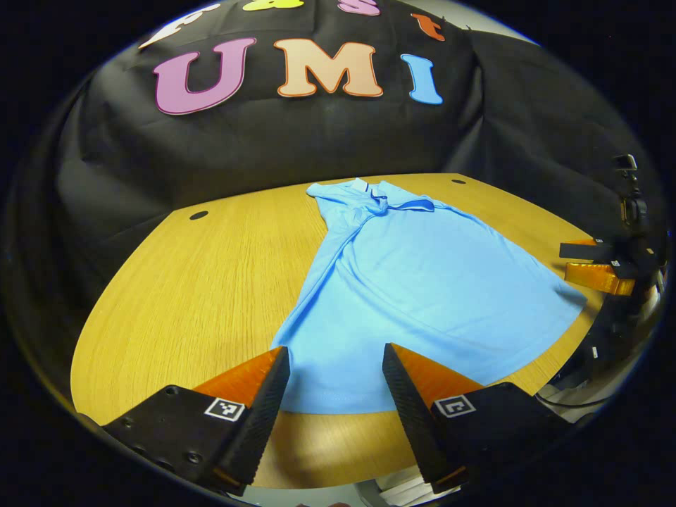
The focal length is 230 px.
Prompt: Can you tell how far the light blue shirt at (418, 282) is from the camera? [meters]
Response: It's 0.25 meters away.

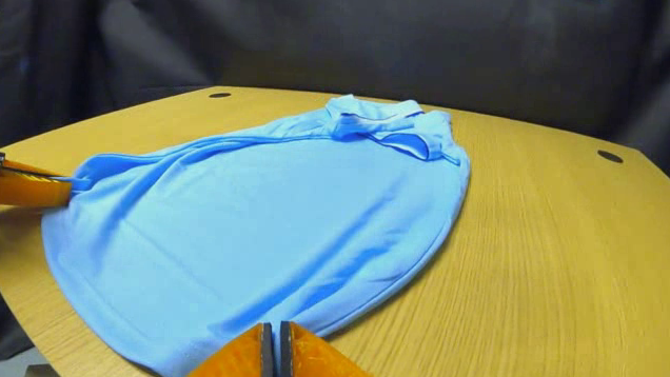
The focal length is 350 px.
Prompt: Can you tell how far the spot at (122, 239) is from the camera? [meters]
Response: It's 0.21 meters away.

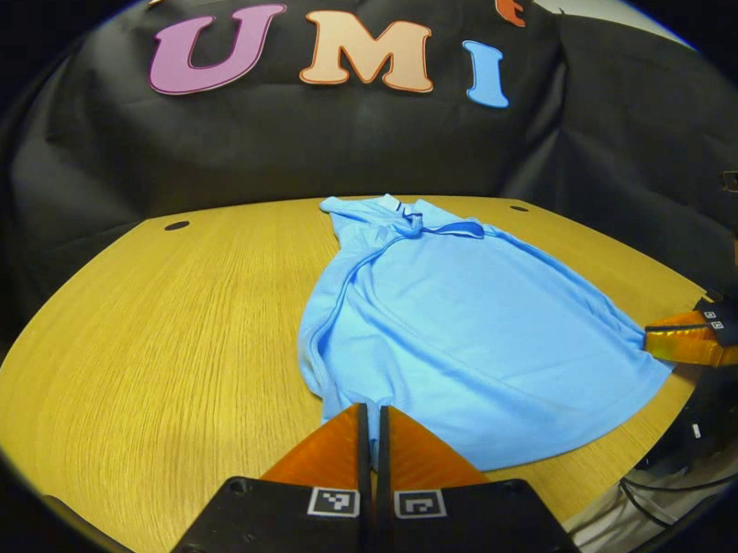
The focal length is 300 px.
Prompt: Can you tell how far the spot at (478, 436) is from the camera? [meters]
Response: It's 0.13 meters away.

